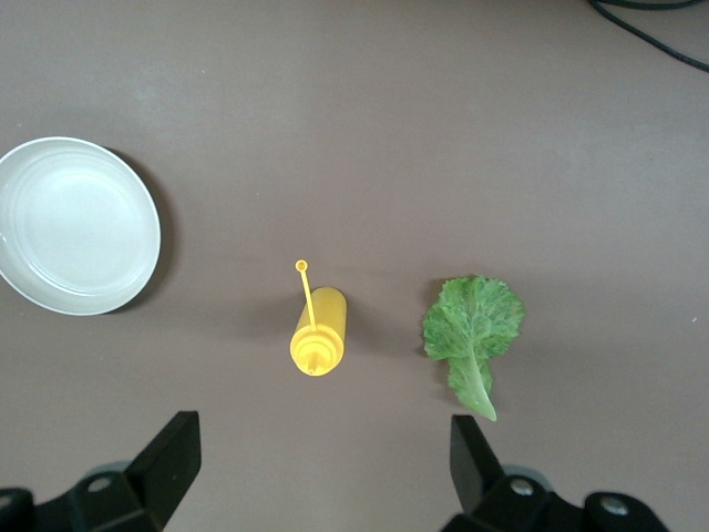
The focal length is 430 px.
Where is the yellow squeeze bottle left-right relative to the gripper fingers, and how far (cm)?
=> left by 2.1 centimetres
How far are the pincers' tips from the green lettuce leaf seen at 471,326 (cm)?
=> roughly 37.0 centimetres
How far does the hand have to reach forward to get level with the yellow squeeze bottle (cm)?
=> roughly 20.8 centimetres
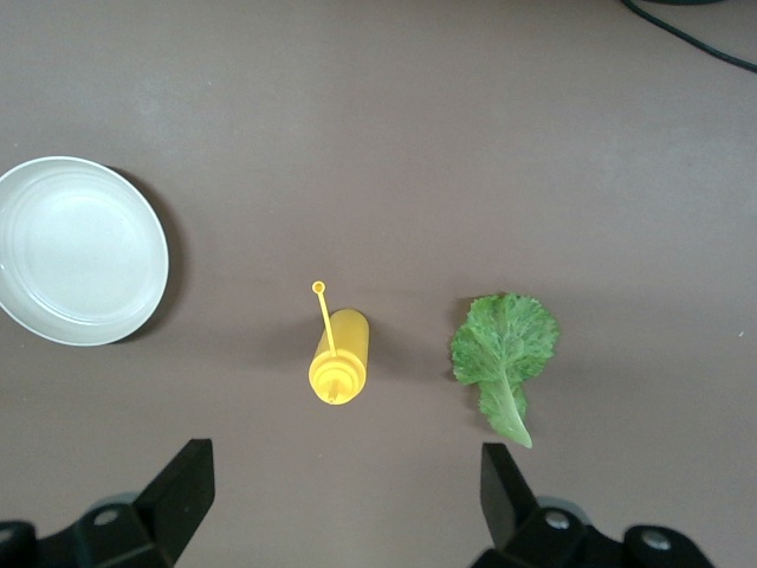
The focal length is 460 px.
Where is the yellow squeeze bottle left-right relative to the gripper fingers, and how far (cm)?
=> left by 2.1 centimetres
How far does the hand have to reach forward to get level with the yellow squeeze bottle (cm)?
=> roughly 20.9 centimetres
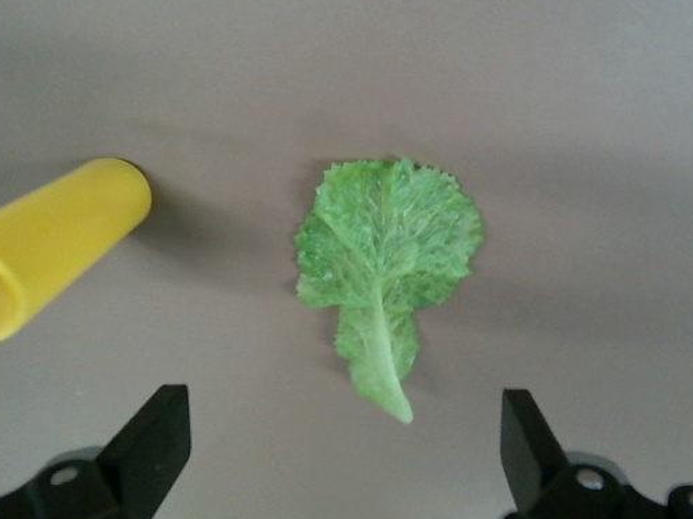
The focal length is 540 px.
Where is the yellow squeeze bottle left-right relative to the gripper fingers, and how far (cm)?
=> left by 14.1 centimetres
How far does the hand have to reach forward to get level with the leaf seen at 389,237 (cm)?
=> roughly 17.3 centimetres
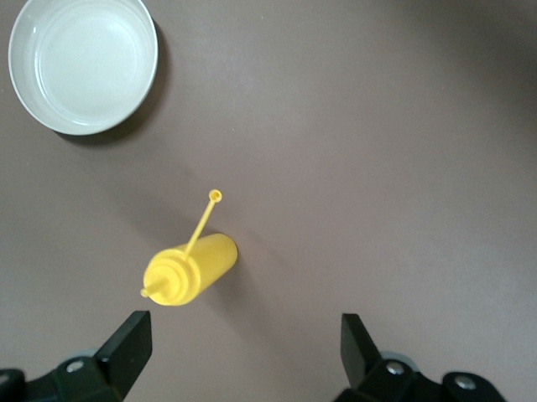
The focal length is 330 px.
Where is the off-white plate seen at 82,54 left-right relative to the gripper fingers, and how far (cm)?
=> left by 23.1 centimetres
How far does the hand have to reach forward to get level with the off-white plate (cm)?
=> roughly 28.3 centimetres
